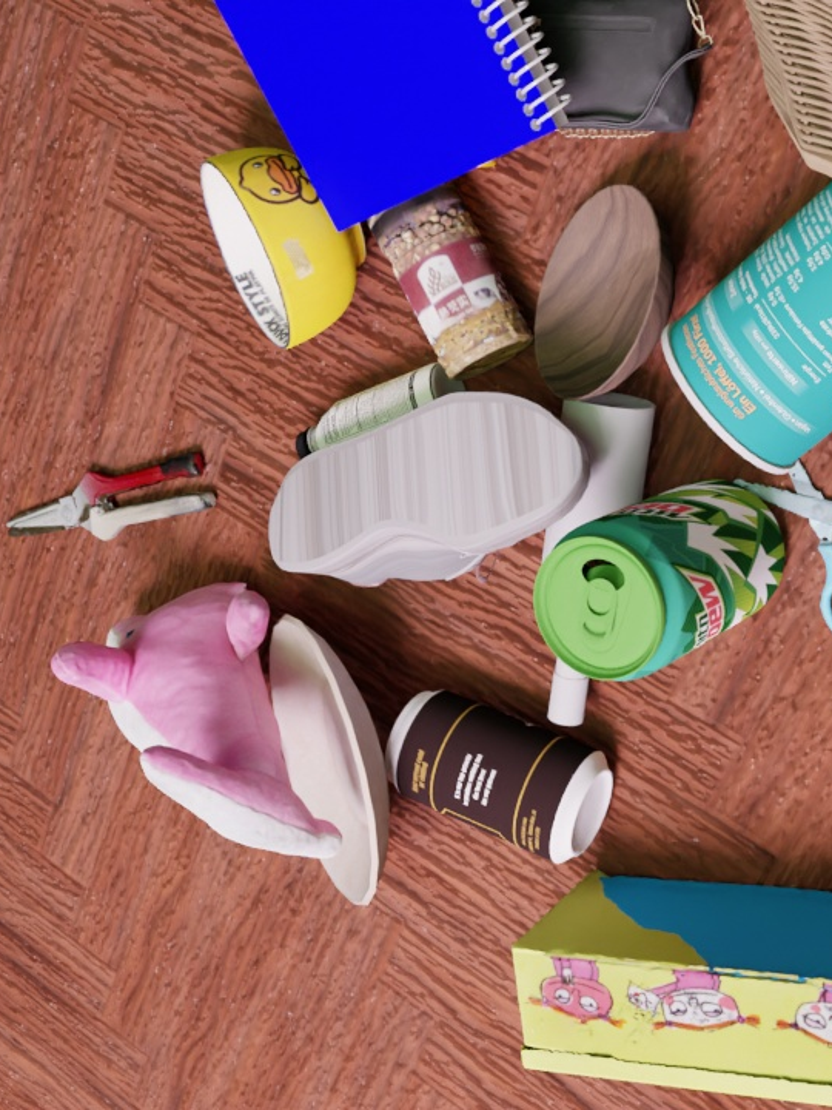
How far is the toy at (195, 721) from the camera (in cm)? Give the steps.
Opposite edges: (213, 584), (299, 857)
Physical size parallel to the image plane ≈ 18.2 cm
Size in the image = √((299 - 213)² + (857 - 584)²) = 286 px
Focal length ≈ 1410 px
Depth = focal length · physical size / size in the image = 1410 · 18.2 / 286 = 89.7 cm
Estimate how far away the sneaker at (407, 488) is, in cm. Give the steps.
Opposite edges: (273, 561), (573, 432)
Physical size parallel to the image plane ≈ 19.2 cm
Size in the image = √((573 - 273)² + (561 - 432)²) = 327 px
Depth = focal length · physical size / size in the image = 1410 · 19.2 / 327 = 82.8 cm
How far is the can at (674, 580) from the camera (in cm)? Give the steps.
Opposite edges: (542, 637), (777, 518)
Physical size parallel to the image plane ≈ 14.0 cm
Size in the image = √((777 - 542)² + (637 - 518)²) = 263 px
Depth = focal length · physical size / size in the image = 1410 · 14.0 / 263 = 75.1 cm
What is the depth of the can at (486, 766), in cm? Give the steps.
Opposite edges: (393, 726), (604, 819)
Physical size parallel to the image plane ≈ 14.1 cm
Size in the image = √((604 - 393)² + (819 - 726)²) = 231 px
Depth = focal length · physical size / size in the image = 1410 · 14.1 / 231 = 86.1 cm
